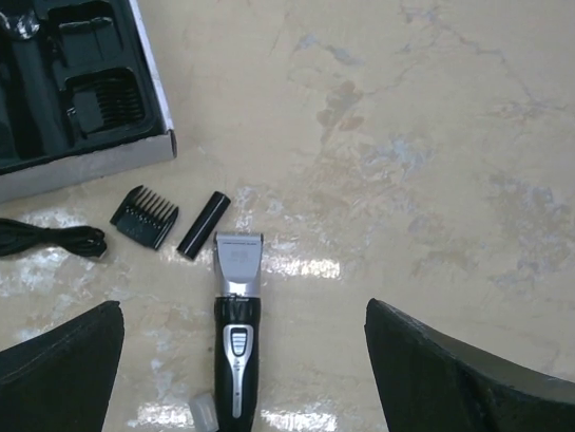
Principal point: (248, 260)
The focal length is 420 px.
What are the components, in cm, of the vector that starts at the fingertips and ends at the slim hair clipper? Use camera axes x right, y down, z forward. (-0.7, -2.4, 20.9)
